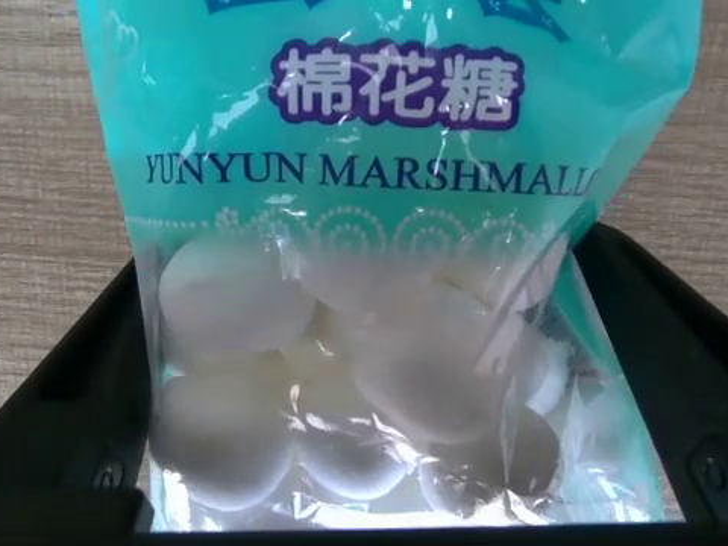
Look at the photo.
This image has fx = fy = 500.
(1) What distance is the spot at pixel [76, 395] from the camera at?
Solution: 72mm
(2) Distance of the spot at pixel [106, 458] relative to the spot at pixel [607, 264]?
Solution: 95mm
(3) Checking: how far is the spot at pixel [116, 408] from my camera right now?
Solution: 75mm
